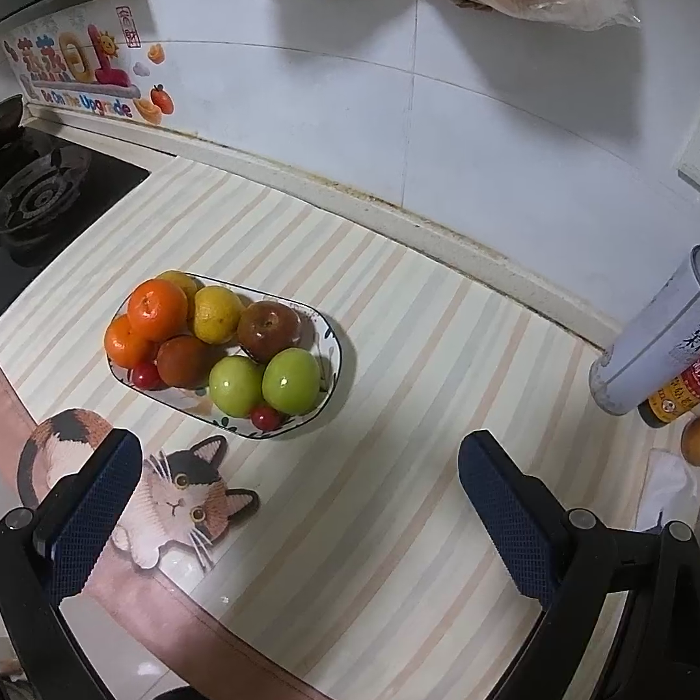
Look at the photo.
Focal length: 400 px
- Can you estimate how wide the yellow citrus actually is? Use millimeters. Number only.
= 48
- Depth to the yellow citrus, please. Use millimeters. Number only.
= 406
- What distance is the gas stove from the camera at? Use millimeters. Number only.
= 580
- I'd like the distance from the camera to the oval patterned plate. Use millimeters. Number only.
= 450
